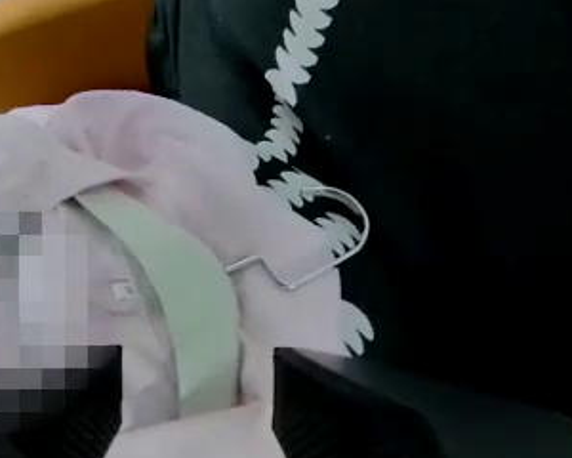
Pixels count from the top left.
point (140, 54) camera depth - 30.5 centimeters
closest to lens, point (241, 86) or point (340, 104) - point (340, 104)
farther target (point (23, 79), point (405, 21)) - point (23, 79)
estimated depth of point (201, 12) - 27.4 centimeters
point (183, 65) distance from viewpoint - 32.1 centimeters
